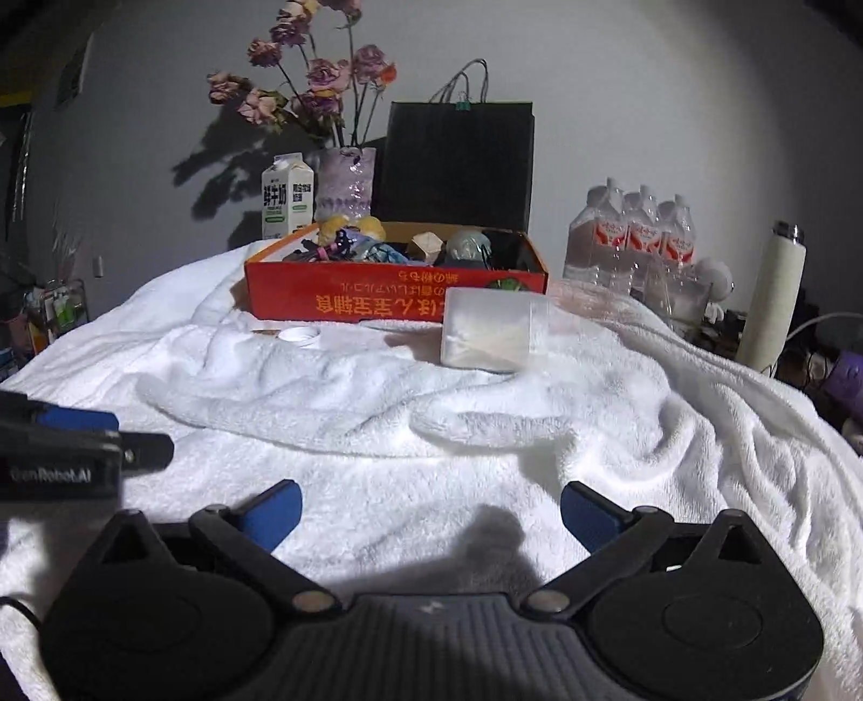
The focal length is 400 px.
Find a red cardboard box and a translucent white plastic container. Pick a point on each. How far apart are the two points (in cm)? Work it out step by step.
Red cardboard box: pixel (394, 300), depth ≈ 40.0 cm
Translucent white plastic container: pixel (488, 329), depth ≈ 30.2 cm
Difference in the image plane ≈ 9.3 cm
Depth difference = 40.0 - 30.2 = 9.8 cm
Distance = √(difference in the image plane² + depth difference²) = √(9.3² + 9.8²) = 13.5 cm
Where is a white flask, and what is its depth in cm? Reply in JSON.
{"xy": [772, 305], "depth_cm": 35.2}
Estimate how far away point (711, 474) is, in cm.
19.0
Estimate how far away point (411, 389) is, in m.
0.275
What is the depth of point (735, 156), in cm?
47.4
